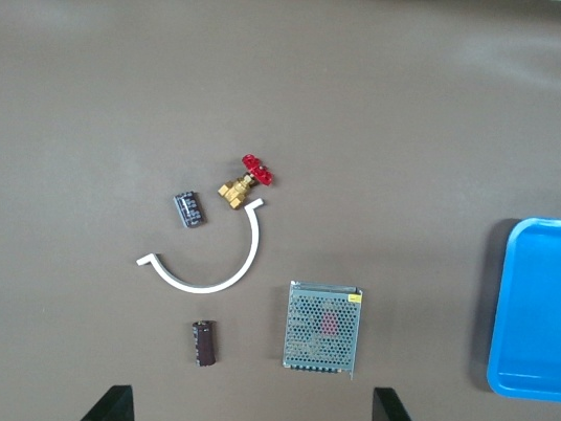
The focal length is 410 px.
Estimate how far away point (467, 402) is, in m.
0.62
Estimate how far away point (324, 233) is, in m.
0.60
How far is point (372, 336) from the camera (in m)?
0.61
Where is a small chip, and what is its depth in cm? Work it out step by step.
Pixel: (187, 204)
Opposite edges: (183, 193), (194, 226)
Apparent span = sqrt((194 - 183)^2 + (226 - 193)^2) = 35 px
Actual span ≈ 4.8 cm
Depth = focal length * actual span / apparent span = 410 * 4.8 / 35 = 56.2 cm
